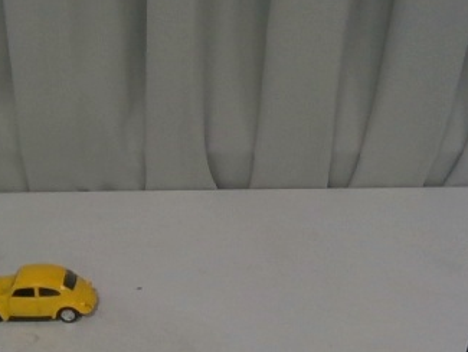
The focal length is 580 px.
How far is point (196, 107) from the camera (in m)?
0.618
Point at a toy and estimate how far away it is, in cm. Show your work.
Pixel: (43, 290)
Edge pixels: (35, 264), (36, 319)
Apparent span = sqrt((36 - 35)**2 + (319 - 264)**2) = 55 px
Physical span ~ 4.8 cm
Depth = focal length * physical span / apparent span = 580 * 4.8 / 55 = 50.6 cm
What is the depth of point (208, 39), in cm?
58.2
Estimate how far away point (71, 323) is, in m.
0.511
